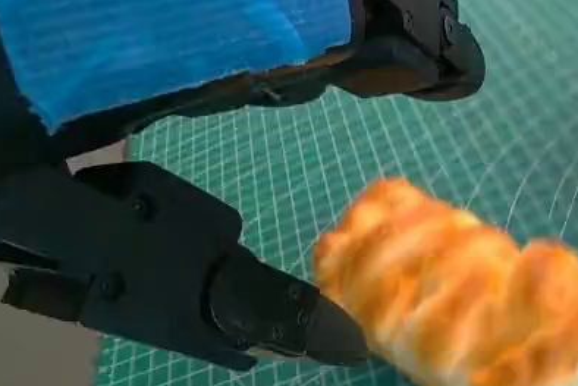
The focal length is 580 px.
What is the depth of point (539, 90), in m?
0.297
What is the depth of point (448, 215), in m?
0.196
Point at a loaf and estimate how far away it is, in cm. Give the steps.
Position in the image: (505, 330)
Opposite edges: (416, 384), (511, 237)
Apparent span = sqrt((511 - 416)**2 + (384 - 237)**2) = 175 px
Actual span ~ 5.6 cm
Distance from the camera = focal length * actual span / apparent span = 580 * 5.6 / 175 = 18.6 cm
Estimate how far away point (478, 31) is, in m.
0.351
